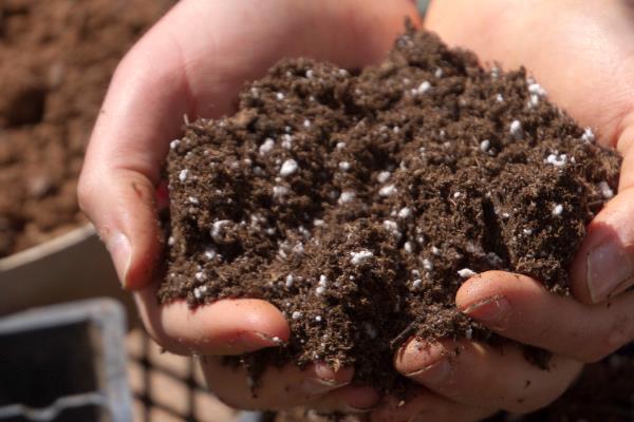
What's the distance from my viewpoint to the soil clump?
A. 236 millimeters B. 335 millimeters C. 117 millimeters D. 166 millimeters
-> B. 335 millimeters
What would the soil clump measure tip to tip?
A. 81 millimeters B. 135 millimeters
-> B. 135 millimeters
